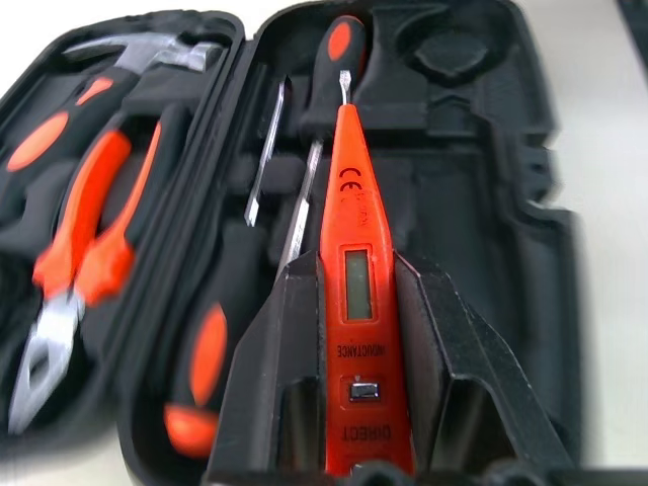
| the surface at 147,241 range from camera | 16 cm. |
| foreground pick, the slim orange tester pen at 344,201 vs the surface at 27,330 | The slim orange tester pen at 344,201. |
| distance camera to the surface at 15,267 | 17 cm. |
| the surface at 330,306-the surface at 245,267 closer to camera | The surface at 330,306. |
